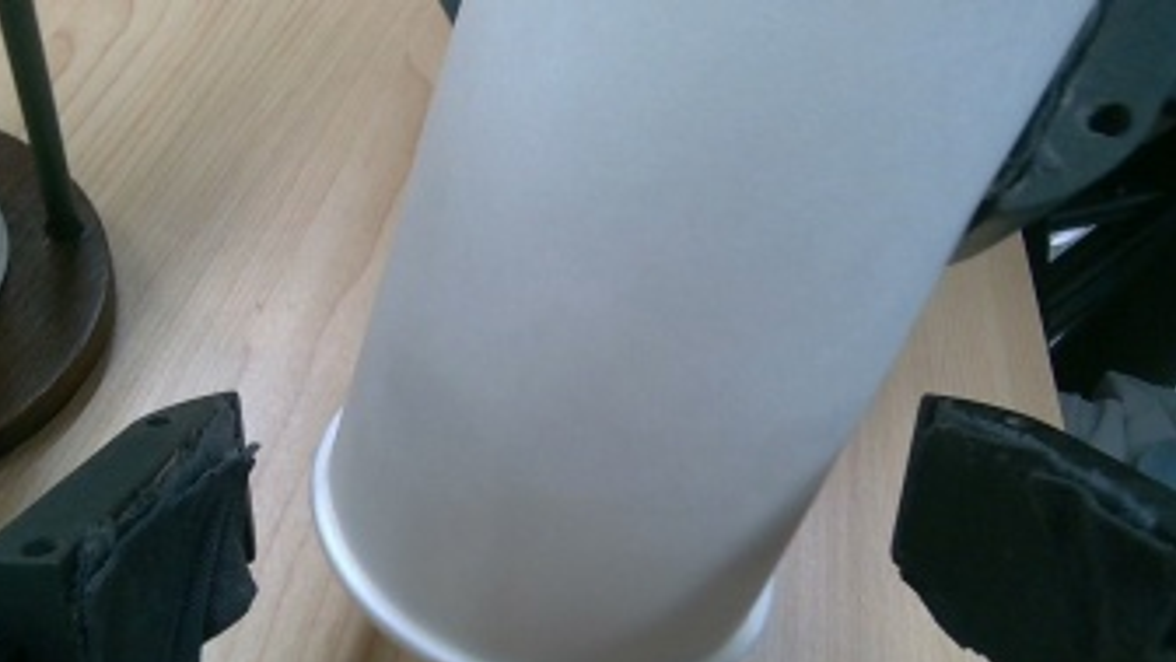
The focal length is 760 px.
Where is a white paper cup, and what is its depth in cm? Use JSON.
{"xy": [705, 166], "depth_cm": 6.5}
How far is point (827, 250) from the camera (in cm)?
6.8
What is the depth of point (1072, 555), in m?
0.07
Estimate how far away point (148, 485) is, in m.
0.07
